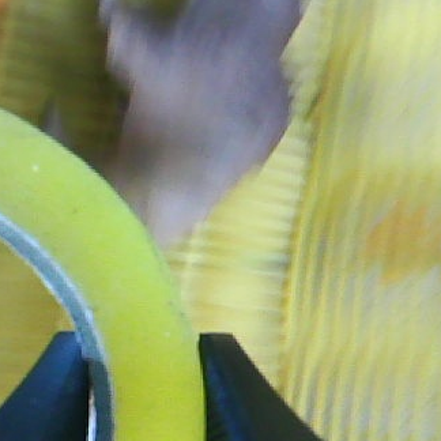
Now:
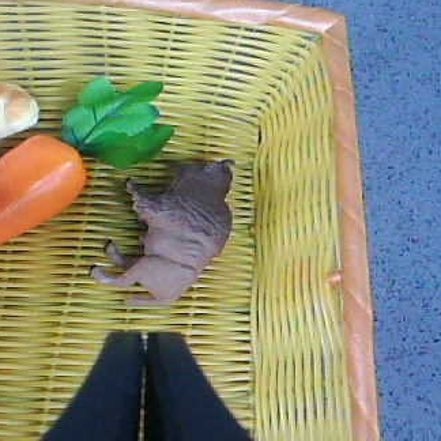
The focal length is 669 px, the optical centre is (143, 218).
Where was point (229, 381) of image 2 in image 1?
hidden
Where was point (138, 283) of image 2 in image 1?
hidden
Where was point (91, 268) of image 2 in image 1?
hidden
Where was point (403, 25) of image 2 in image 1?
out of view
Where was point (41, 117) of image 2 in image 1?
out of view
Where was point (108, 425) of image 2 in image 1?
on the gripper
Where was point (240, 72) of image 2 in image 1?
out of view
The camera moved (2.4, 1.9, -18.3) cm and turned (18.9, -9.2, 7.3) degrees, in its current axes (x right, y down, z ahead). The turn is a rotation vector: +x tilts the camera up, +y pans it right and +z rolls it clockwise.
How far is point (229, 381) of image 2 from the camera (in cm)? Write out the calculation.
In image 1: hidden, so can't triangulate
Estimated depth ≈ 35.2 cm
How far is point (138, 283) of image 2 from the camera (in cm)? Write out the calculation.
In image 1: hidden, so can't triangulate
Estimated depth ≈ 36.7 cm
